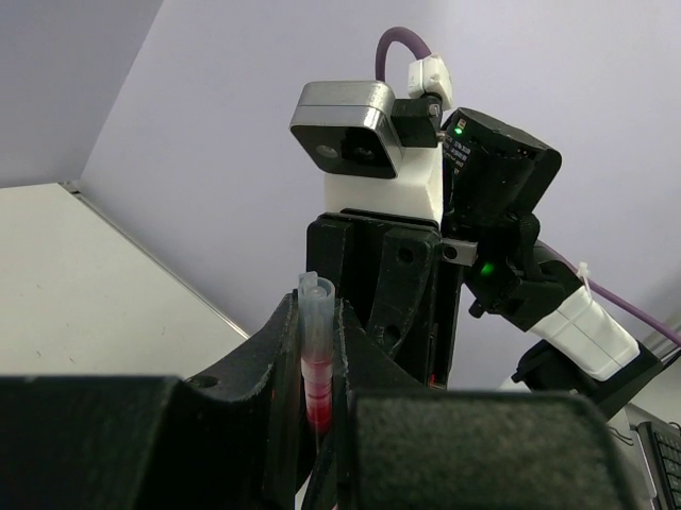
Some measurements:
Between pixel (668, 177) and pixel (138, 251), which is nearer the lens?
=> pixel (668, 177)
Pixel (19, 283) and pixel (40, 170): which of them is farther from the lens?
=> pixel (40, 170)
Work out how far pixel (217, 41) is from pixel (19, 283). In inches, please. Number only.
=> 19.5
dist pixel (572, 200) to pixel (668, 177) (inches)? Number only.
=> 5.4
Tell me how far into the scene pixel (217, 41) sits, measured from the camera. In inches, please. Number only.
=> 28.3
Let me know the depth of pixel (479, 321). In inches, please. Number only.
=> 29.5
